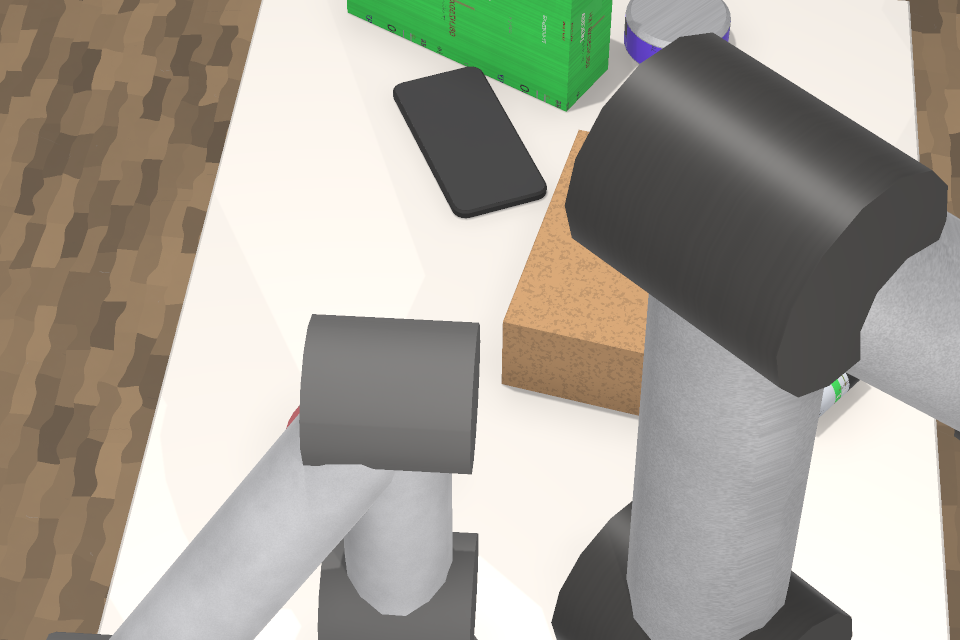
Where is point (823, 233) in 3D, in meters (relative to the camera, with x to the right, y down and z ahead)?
(0.134, -0.034, 0.826)

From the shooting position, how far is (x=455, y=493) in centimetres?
141.8

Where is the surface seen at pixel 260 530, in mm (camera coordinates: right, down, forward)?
(-115, 110, 1103)

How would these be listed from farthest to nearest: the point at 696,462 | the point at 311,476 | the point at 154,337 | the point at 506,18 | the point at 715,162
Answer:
the point at 154,337 → the point at 506,18 → the point at 311,476 → the point at 696,462 → the point at 715,162

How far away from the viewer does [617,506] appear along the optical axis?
1.41 m

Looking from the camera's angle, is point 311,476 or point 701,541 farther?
point 311,476

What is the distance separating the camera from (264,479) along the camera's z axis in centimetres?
110.3

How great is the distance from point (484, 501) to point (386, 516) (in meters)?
0.30

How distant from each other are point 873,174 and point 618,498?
0.61m

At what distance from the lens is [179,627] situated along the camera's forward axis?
1133 mm

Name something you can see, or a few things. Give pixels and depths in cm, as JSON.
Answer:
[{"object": "phone", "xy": [469, 142], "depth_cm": 163.8}]

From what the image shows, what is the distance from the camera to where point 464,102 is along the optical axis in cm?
166.9

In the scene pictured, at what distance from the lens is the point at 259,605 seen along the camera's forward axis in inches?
44.28

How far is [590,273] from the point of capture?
1464 millimetres

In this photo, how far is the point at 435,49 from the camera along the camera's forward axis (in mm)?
1718

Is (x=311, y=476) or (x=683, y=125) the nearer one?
(x=683, y=125)

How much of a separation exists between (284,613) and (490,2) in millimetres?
540

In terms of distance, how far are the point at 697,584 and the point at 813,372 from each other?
190mm
